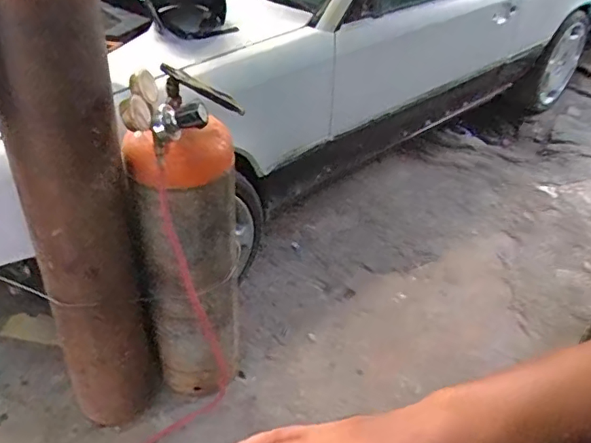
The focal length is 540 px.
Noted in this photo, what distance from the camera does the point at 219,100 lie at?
121.8 cm

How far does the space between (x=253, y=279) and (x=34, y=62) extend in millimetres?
1240

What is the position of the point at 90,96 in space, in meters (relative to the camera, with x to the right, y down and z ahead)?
(-0.385, -0.236, 1.021)

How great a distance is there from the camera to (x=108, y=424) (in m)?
1.592

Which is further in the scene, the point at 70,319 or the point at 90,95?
the point at 70,319

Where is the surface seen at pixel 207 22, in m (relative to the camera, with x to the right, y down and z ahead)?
(-0.284, -0.643, 1.751)

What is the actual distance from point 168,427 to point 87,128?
996 mm

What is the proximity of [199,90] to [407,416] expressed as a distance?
996 millimetres

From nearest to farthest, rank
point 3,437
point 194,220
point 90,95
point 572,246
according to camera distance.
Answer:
1. point 90,95
2. point 194,220
3. point 3,437
4. point 572,246

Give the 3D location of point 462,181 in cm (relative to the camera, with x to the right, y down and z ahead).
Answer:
(87.0, -21.0, 281.9)

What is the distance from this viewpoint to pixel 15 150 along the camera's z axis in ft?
3.438

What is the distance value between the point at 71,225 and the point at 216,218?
33.1cm

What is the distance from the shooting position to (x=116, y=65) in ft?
5.685

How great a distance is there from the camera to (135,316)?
1504 mm

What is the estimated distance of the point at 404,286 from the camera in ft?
7.243

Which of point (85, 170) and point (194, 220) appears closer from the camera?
point (85, 170)

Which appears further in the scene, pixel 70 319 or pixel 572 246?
pixel 572 246

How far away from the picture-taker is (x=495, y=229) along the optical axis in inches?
97.98

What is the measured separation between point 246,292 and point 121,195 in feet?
2.902

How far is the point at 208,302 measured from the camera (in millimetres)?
1475

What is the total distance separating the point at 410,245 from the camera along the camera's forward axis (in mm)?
2363

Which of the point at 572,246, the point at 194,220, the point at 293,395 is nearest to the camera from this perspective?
the point at 194,220

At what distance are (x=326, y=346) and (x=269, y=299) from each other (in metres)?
0.269
